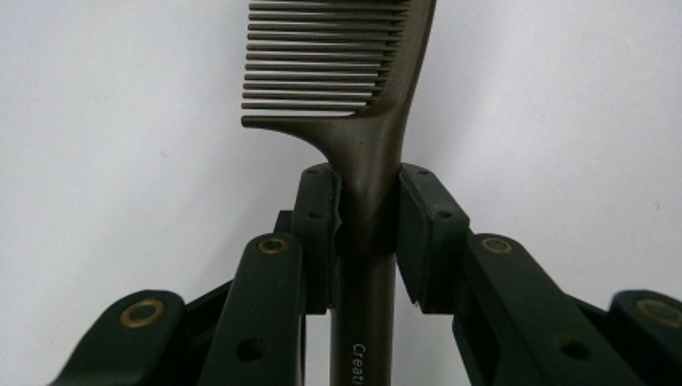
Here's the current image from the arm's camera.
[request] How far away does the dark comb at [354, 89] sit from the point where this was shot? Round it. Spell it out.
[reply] Ten centimetres.
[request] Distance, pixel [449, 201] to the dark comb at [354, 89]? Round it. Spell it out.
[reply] Four centimetres.
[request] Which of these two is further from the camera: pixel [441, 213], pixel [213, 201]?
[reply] Pixel [213, 201].
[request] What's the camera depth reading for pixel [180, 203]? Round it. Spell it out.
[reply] Sixteen centimetres.
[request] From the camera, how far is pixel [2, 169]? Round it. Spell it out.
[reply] Seventeen centimetres.
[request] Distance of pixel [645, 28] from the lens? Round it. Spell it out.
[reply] Fifteen centimetres.
